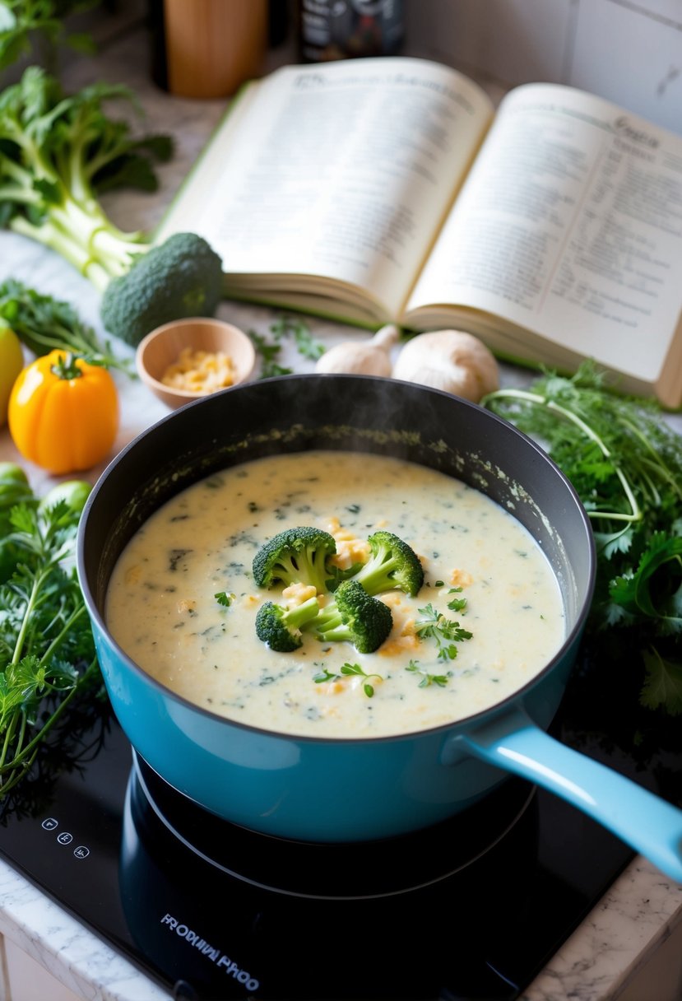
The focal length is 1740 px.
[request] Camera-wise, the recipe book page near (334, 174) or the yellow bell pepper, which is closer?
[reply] The yellow bell pepper.
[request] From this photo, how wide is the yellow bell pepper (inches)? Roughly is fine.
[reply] ~3 in.
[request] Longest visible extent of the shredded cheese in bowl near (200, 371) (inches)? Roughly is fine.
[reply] ~2 in.
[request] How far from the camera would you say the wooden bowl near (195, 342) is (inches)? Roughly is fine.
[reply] ~44 in.
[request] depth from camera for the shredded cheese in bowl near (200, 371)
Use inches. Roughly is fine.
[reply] ~43 in.
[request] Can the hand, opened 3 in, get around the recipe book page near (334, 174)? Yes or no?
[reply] No.
